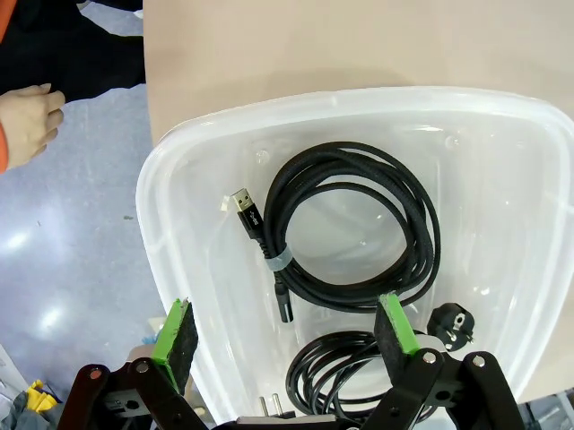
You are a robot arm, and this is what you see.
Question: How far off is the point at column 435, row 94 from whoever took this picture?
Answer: 101 mm

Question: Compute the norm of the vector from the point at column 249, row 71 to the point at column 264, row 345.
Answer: 219 mm

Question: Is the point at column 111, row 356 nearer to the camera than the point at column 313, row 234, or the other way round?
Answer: the point at column 313, row 234

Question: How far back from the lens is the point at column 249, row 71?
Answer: 209 mm

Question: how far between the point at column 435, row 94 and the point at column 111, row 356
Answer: 2226 mm

